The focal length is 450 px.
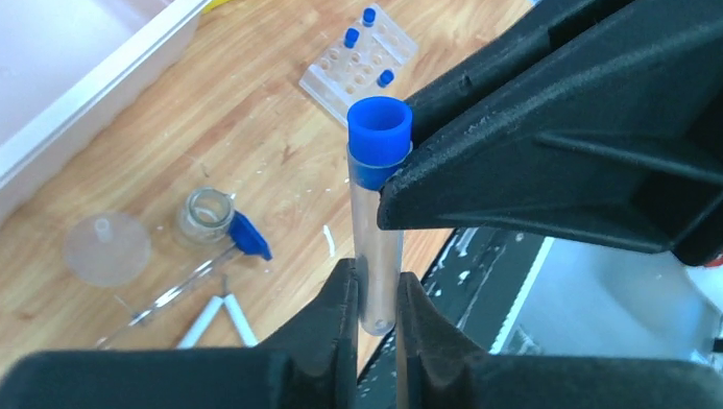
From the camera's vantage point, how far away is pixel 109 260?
384mm

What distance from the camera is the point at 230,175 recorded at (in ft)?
1.46

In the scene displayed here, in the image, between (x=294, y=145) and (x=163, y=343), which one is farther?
(x=294, y=145)

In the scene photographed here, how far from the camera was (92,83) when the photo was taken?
10.85 inches

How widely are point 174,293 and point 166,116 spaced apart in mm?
166

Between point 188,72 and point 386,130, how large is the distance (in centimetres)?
42.4

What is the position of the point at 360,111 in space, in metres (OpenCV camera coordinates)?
(0.000, -0.018, 0.089)

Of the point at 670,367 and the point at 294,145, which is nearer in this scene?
the point at 670,367

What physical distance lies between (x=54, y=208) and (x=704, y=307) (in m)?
0.93

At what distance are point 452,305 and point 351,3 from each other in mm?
386

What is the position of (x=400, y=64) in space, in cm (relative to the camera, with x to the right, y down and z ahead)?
(4.7, -16.8, 54.4)

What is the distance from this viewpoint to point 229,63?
18.68 inches

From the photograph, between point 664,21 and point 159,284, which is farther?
point 159,284

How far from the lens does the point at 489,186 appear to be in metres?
0.10

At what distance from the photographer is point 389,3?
59.1 centimetres

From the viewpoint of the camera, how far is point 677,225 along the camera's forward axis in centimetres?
10.8

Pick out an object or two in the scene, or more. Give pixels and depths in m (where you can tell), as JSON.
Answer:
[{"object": "thin glass rod", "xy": [165, 297]}, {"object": "blue cap", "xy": [379, 145], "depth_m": 0.087}, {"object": "clear funnel", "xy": [105, 246]}, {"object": "clear tube tray", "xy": [359, 64]}, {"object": "small glass beaker", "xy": [207, 214]}]

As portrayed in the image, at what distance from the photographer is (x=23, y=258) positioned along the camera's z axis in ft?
1.18
